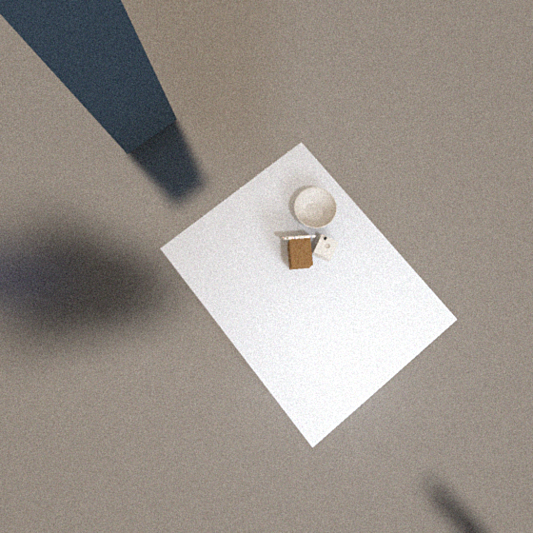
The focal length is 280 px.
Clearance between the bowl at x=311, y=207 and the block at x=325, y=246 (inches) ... 1.0
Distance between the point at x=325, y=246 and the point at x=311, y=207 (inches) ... 7.0
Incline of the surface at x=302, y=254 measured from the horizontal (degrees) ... 0
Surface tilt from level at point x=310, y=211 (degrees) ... 1
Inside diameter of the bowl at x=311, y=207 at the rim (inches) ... 6.2
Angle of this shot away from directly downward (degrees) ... 8
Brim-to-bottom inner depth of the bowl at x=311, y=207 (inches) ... 1.9
